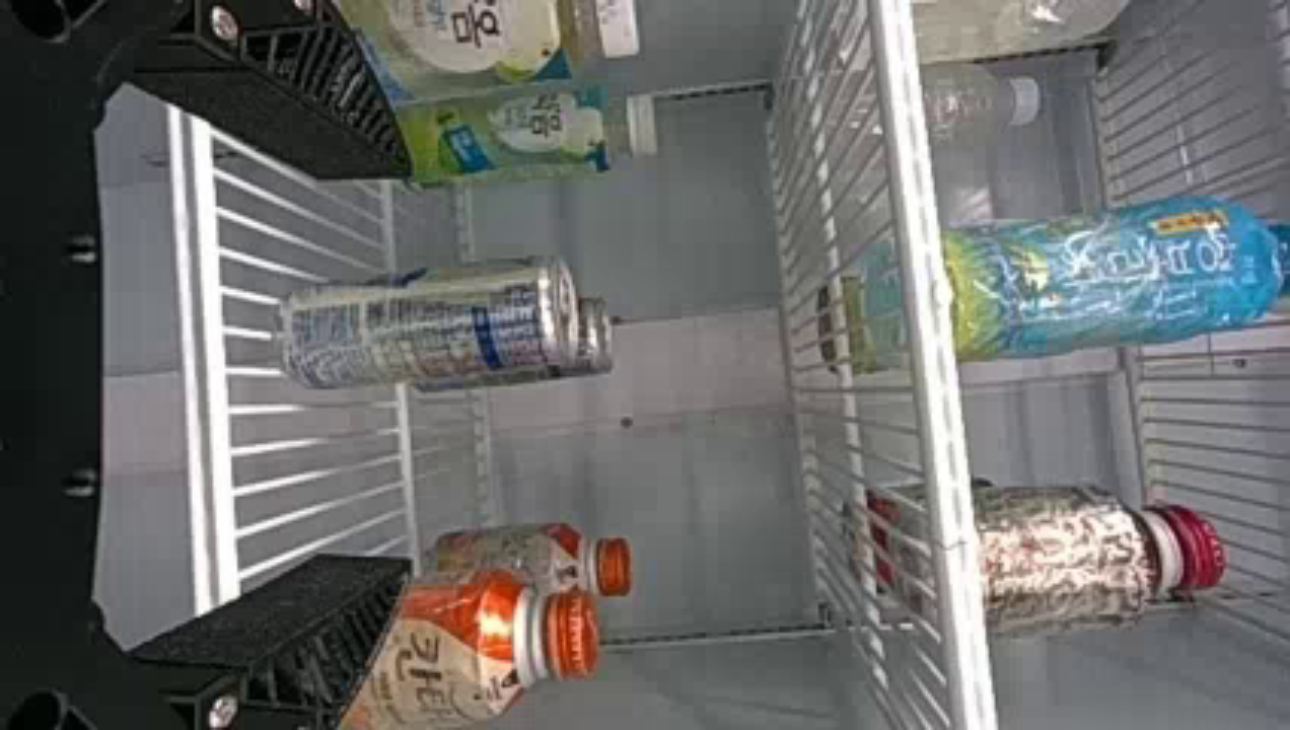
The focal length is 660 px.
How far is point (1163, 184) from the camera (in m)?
0.509
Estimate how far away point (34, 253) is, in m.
0.076
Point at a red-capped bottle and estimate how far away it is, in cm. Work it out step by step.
Location: (561, 561)
Endpoints: (434, 550), (631, 562)
Span in pixels = √((631 − 434)² + (562 − 550)²) = 197 px
Actual span ≈ 13.1 cm
Distance = focal length × actual span ÷ span in pixels = 660 × 13.1 ÷ 197 = 43.9 cm
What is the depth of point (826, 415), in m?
0.529
